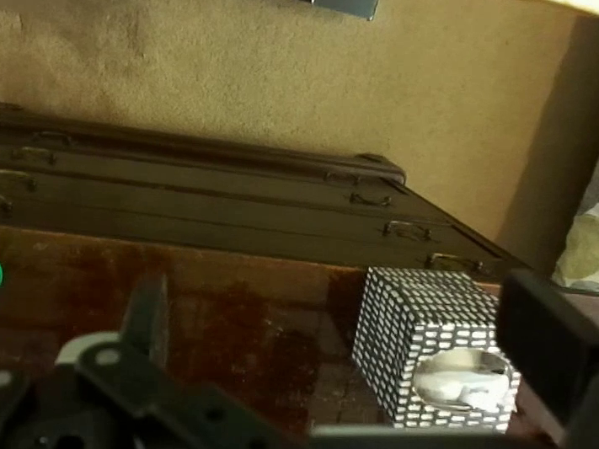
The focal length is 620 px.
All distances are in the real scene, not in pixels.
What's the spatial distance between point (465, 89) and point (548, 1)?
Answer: Estimated: 3.0 feet.
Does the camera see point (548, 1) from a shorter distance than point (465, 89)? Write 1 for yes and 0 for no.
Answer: 1
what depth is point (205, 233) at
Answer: Its depth is about 2.3 feet.
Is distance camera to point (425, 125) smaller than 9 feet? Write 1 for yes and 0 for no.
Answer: 1
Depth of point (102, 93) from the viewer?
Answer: I'd say 4.4 feet.
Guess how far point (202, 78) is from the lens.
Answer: 4.5 feet from the camera.
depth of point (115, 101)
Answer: 4.4 feet from the camera.
